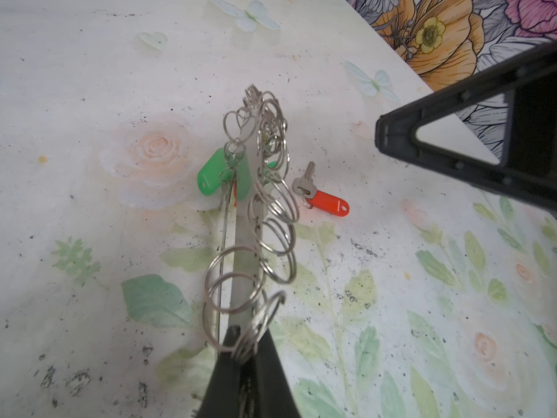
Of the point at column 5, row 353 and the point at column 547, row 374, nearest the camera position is the point at column 5, row 353.
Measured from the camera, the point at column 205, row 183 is 21.2 centimetres away.
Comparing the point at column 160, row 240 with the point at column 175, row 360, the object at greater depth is the point at column 160, row 240.
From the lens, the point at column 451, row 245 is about 34.0 centimetres away.
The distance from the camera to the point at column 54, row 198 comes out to 17.0 centimetres.
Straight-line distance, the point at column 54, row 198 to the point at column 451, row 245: 41.2 centimetres.
